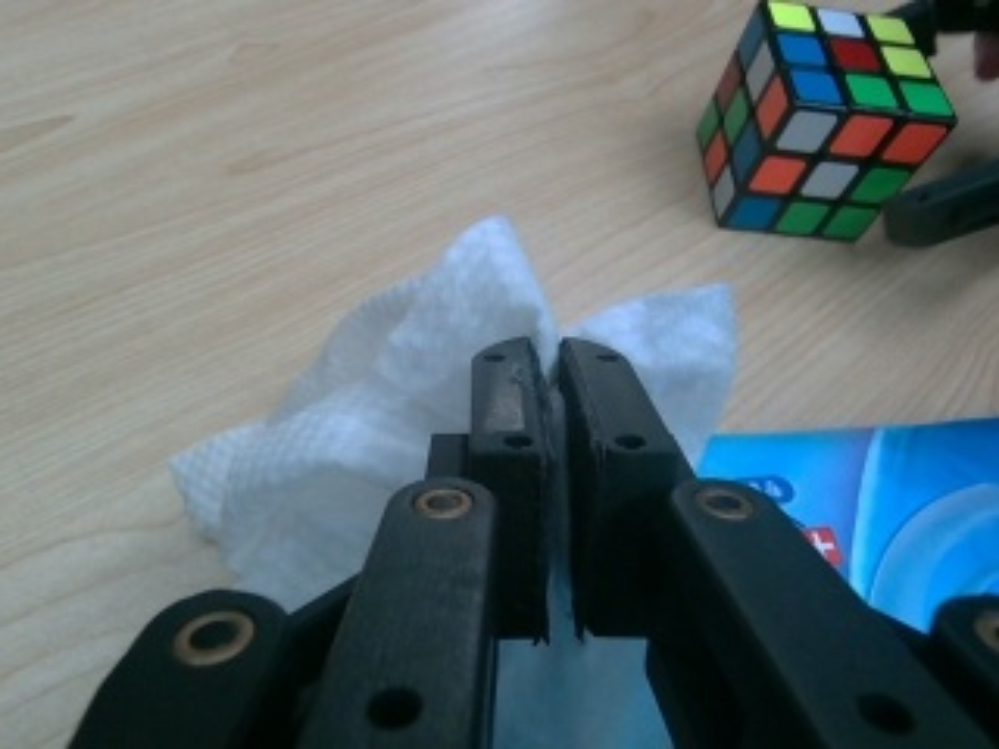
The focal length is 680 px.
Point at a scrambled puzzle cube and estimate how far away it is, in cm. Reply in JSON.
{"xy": [828, 117], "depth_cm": 20.8}
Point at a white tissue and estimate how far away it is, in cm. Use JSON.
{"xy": [288, 482], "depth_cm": 12.9}
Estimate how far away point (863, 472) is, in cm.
12.8
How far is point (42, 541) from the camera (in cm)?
17.0
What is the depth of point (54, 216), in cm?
22.1
